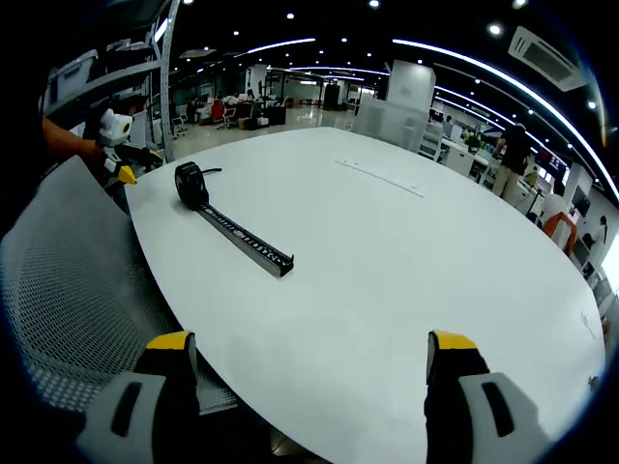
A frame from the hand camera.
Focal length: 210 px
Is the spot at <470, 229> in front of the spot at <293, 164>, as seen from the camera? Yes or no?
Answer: Yes
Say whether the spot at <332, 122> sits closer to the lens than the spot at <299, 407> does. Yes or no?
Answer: No
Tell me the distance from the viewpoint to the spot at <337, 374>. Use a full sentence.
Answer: The spot at <337, 374> appears at a camera distance of 17.1cm.
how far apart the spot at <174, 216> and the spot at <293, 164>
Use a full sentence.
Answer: A straight line from the spot at <174, 216> to the spot at <293, 164> would be 36.5cm long.
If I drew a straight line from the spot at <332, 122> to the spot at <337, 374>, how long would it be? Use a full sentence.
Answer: The Euclidean distance from the spot at <332, 122> to the spot at <337, 374> measures 538.6cm.
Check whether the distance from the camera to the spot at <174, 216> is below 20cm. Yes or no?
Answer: No
